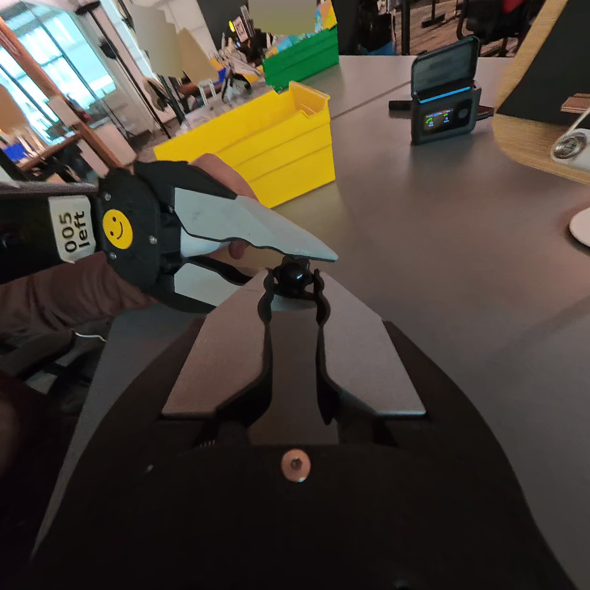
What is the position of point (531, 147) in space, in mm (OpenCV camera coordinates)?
(147, -92, 154)

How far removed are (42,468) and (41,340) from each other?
0.26 metres

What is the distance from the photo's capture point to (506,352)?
0.520ft

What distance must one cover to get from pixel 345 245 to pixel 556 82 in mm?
175

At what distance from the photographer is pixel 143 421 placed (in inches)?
2.39

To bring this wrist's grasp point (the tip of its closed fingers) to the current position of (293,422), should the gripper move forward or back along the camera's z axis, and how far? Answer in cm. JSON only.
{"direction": "forward", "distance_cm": 2.0}

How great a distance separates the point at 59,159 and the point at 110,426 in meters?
3.75

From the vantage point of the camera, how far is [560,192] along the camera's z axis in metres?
0.22

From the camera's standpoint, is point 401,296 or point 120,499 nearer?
point 120,499

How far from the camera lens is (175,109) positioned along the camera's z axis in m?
1.71

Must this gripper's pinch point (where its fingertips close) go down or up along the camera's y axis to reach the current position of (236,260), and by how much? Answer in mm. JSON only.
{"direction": "up", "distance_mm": 30}

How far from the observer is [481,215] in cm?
23.8

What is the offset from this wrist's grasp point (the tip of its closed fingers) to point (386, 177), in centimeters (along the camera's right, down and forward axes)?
(12.3, -14.5, 18.1)

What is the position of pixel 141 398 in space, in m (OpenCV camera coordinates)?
(-0.041, 0.028, 0.066)

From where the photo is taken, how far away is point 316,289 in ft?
0.42

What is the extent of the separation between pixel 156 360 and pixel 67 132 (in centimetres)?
552.0

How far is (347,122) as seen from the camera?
1.691ft

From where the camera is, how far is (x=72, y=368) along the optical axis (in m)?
1.40

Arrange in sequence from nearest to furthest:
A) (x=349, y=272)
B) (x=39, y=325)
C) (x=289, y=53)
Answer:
(x=349, y=272) → (x=39, y=325) → (x=289, y=53)

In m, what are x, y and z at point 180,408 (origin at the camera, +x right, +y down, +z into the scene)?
(-0.030, 0.029, 0.064)

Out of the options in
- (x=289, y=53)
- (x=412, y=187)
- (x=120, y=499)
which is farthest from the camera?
(x=289, y=53)

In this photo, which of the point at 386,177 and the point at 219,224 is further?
the point at 386,177

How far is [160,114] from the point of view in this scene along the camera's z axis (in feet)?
15.68

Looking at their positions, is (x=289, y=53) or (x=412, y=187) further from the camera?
(x=289, y=53)

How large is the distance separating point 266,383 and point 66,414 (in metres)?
0.48

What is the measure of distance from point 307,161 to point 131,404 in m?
0.35

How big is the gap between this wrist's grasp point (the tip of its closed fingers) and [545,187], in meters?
0.27
